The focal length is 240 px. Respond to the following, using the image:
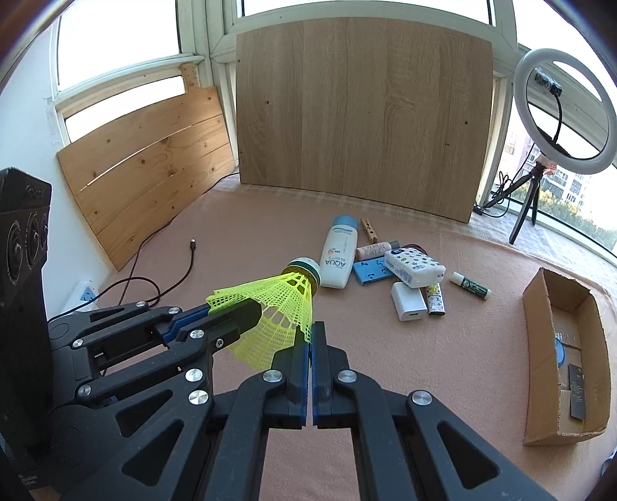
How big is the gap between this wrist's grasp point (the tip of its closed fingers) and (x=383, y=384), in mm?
152

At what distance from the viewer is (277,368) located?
89 mm

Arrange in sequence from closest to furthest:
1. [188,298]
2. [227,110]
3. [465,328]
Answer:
[465,328] → [188,298] → [227,110]

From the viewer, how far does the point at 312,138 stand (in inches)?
17.61

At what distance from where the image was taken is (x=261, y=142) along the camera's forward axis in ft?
1.608

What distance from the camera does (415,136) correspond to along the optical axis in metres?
0.370

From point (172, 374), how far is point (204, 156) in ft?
1.948

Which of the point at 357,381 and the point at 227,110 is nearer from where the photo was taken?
the point at 357,381

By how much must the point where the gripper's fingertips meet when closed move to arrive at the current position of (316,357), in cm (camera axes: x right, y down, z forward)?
(0.2, 0.1, -3.6)

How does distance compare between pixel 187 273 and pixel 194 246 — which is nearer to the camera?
pixel 187 273

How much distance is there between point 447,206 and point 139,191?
2.078 feet

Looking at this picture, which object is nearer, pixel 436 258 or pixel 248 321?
pixel 248 321

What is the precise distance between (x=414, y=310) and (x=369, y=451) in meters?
0.244

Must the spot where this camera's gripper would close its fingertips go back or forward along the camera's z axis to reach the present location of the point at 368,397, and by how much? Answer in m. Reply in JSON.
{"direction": "back", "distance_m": 0.061}

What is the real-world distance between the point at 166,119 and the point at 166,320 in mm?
504

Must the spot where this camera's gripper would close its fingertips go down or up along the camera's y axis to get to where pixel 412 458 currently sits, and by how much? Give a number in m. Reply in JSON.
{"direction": "down", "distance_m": 0.021}

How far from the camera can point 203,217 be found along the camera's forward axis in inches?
18.45

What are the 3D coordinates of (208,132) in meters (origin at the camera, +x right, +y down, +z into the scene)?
(-0.263, -0.352, 0.511)

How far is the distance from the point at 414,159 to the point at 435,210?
11.5cm

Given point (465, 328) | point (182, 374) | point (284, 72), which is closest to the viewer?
point (182, 374)

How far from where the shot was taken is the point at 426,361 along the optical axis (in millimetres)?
236

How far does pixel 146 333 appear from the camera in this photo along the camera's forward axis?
10.1cm

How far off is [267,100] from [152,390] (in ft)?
1.807

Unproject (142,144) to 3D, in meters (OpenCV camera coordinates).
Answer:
(-0.339, -0.249, 0.348)

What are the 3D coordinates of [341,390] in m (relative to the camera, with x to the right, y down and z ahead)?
(0.011, 0.044, 0.076)

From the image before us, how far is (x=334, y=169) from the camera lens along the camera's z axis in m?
0.472

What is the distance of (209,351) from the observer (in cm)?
9.8
